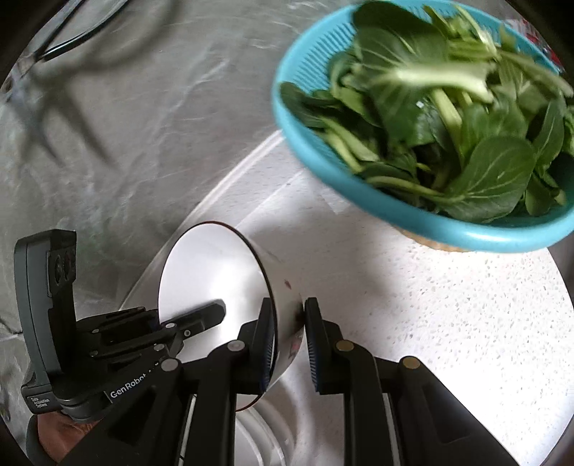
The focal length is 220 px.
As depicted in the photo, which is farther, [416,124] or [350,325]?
[350,325]

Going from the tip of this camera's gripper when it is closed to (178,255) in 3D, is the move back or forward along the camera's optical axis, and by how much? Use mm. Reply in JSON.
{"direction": "forward", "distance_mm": 23}

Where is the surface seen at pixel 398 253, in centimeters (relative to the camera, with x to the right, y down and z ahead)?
(10.4, 0.6, 19.1)

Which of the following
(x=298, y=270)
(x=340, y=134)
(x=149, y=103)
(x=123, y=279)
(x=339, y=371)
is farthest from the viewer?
(x=123, y=279)

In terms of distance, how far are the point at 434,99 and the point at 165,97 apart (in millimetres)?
207

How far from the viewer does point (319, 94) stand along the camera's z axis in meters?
0.125

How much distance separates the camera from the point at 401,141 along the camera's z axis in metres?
0.090

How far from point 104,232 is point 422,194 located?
1.064 feet

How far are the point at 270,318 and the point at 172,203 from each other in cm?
21.4

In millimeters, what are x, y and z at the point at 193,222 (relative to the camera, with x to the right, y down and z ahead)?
(-128, -35, 273)

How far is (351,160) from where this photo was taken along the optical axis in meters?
0.109

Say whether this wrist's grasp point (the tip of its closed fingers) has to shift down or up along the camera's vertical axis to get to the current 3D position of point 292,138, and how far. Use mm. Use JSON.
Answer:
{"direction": "up", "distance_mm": 99}

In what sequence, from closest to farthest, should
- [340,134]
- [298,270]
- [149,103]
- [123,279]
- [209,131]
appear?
[340,134], [149,103], [209,131], [298,270], [123,279]

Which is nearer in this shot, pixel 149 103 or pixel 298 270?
pixel 149 103

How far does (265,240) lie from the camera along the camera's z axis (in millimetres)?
275

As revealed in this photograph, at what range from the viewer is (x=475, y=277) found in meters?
0.145

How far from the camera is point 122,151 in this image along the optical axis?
157 millimetres

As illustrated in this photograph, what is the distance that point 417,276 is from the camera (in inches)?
6.94

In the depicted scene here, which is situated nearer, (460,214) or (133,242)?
(460,214)

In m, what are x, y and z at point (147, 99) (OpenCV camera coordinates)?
(-0.128, -0.135, 0.133)

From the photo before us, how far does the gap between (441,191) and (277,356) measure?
10.9 centimetres

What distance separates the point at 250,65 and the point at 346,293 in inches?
9.55

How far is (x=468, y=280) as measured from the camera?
0.487 ft

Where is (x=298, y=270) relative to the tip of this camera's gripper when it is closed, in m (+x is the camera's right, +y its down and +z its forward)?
(0.009, -0.011, 0.111)

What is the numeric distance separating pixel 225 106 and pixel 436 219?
20.6 cm

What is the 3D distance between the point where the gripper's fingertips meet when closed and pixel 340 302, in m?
0.094

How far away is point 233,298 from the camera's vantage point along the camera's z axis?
17.5 cm
